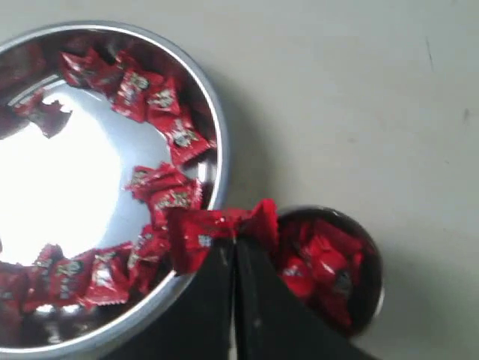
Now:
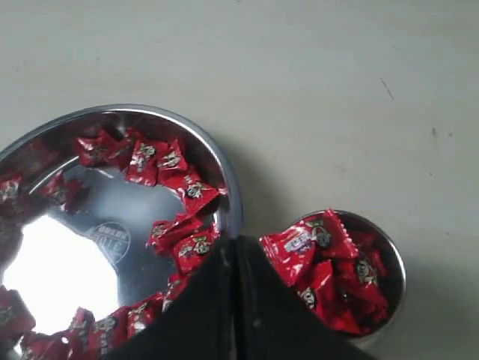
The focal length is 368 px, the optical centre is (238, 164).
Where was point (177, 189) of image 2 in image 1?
[165, 133]
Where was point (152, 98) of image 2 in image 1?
[154, 16]
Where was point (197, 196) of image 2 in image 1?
[185, 145]
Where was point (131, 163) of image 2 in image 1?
[119, 93]
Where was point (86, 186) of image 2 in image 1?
[68, 110]
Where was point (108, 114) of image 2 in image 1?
[98, 31]
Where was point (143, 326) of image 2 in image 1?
[108, 278]
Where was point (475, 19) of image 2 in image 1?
out of view
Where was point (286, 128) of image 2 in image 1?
[299, 81]
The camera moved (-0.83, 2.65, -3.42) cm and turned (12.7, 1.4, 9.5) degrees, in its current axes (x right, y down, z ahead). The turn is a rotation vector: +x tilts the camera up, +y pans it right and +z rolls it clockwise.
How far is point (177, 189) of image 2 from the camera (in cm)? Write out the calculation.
Same point in image 1: (165, 133)
Lens distortion: small
With the camera's turn undone = (165, 133) rotated by (-12.7, -1.4, -9.5) degrees = (158, 228)
Disparity in y = 228 - 189 = 39 px
Pixels from centre = 228 - 164 = 64 px
Depth = (focal length * move down - pixels from centre * move ahead) / disparity = (368 * 2.65 - 64 * (-3.42)) / 39 = (975.2 - (-218.88)) / 39 = 1194.08 / 39 = 30.6 cm
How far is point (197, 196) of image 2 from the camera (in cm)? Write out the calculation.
Same point in image 1: (185, 145)
Lens distortion: small
With the camera's turn undone = (185, 145) rotated by (-12.7, -1.4, -9.5) degrees = (179, 237)
Disparity in y = 237 - 196 = 41 px
Pixels from centre = 237 - 164 = 73 px
Depth = (focal length * move down - pixels from centre * move ahead) / disparity = (368 * 2.65 - 73 * (-3.42)) / 41 = (975.2 - (-249.66)) / 41 = 1224.86 / 41 = 29.9 cm
